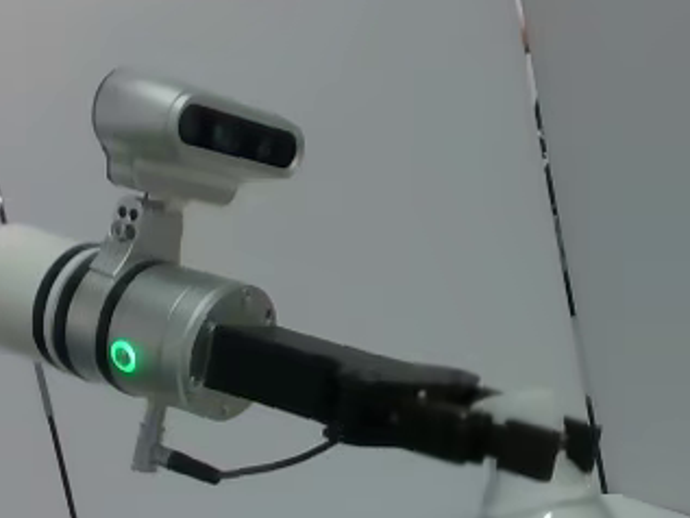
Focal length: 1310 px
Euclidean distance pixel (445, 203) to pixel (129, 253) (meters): 0.472
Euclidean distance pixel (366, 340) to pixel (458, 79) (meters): 0.208
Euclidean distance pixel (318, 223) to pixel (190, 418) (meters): 0.169
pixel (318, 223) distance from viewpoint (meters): 0.966
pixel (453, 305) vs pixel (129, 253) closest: pixel (129, 253)
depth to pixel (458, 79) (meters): 0.993
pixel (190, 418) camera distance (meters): 0.946
